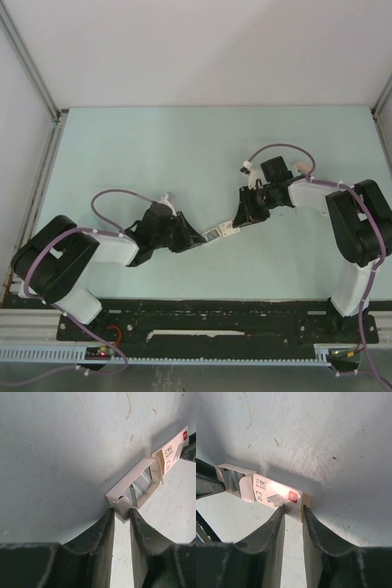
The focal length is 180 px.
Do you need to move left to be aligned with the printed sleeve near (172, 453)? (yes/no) no
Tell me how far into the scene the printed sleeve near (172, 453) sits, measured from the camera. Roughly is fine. about 18 cm
